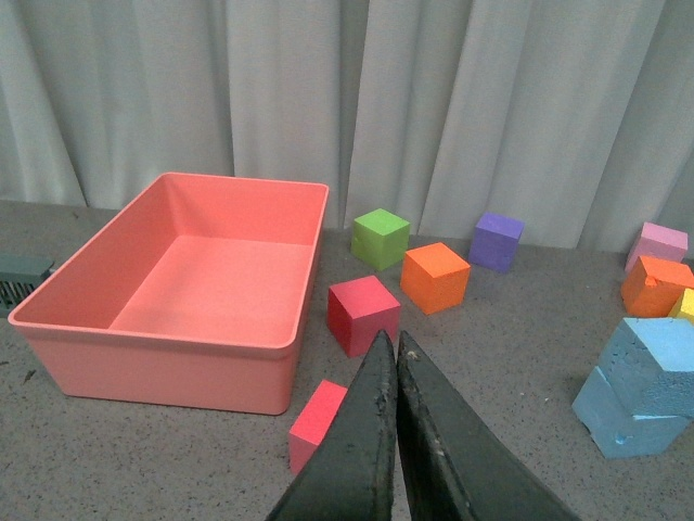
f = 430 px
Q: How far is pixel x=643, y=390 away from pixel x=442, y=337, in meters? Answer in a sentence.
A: The distance of pixel x=643, y=390 from pixel x=442, y=337 is about 0.213 m.
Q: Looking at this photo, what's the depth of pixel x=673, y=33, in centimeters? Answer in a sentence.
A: Pixel x=673, y=33 lies at roughly 55.7 cm from the camera.
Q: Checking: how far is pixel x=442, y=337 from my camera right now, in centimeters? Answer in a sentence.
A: Along the camera's viewing axis, pixel x=442, y=337 is 51.8 cm out.
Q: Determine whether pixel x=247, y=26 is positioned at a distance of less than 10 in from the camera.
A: No.
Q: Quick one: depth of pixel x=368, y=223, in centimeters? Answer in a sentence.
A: Pixel x=368, y=223 appears at a camera distance of 62.1 cm.
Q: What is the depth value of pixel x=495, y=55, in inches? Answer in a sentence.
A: The estimated depth of pixel x=495, y=55 from the camera is 22.2 in.
